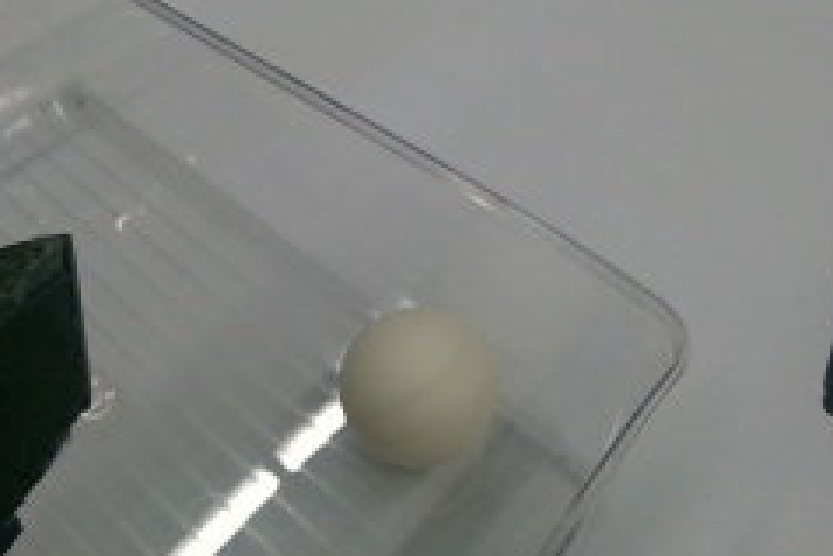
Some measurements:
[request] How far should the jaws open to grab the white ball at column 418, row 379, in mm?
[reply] 38
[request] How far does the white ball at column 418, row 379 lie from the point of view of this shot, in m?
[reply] 0.183
